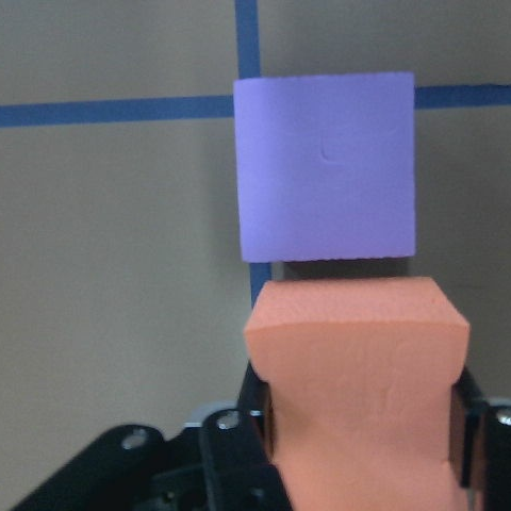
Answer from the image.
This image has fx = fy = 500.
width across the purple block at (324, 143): 5.8 cm.
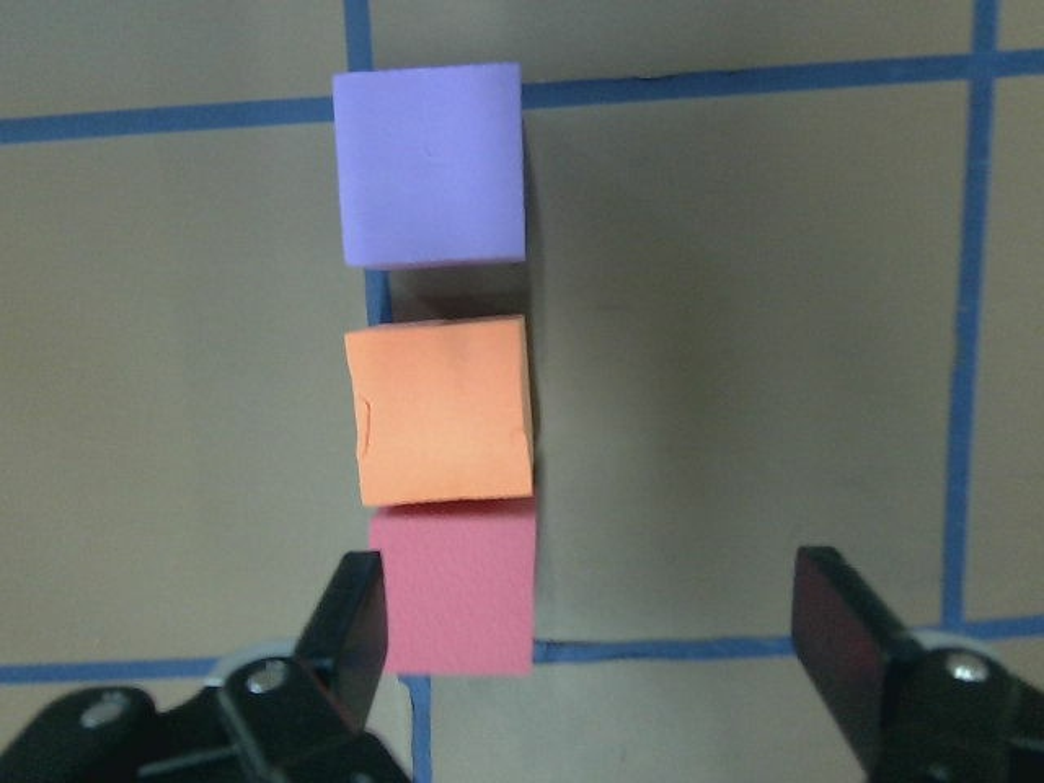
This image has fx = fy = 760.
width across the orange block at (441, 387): 5.9 cm.
